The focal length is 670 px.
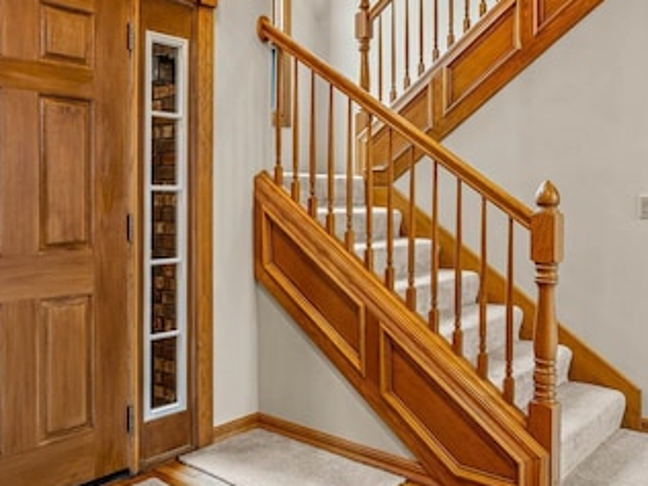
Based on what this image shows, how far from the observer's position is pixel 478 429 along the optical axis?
2609 mm

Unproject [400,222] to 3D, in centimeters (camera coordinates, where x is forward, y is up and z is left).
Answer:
(400, 13, -45)

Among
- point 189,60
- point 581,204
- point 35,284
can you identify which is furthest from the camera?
point 581,204

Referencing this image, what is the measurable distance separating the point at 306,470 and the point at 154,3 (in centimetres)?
209

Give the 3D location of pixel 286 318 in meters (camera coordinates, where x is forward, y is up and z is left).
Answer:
(3.23, -0.35, 0.19)

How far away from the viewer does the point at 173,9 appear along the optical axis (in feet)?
9.36

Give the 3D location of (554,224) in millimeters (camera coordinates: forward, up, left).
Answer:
(2456, 75, -832)

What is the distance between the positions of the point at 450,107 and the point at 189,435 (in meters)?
2.30

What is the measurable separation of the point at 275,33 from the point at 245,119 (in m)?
0.46

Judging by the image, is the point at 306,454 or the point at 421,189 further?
the point at 421,189

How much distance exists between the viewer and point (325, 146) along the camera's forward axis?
5.59 metres

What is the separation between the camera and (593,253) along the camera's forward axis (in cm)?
354

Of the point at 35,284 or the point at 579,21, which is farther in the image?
the point at 579,21

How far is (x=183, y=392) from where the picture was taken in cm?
306

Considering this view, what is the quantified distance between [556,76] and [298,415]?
2.20 m

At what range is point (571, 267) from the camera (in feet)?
11.8

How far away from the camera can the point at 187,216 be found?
3009 millimetres

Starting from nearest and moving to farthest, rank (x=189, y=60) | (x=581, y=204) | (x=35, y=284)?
(x=35, y=284), (x=189, y=60), (x=581, y=204)

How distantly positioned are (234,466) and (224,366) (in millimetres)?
485

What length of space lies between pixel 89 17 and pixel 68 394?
1.47m

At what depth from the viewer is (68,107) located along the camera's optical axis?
2498mm

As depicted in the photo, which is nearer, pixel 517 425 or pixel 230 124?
pixel 517 425

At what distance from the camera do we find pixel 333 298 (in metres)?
3.03
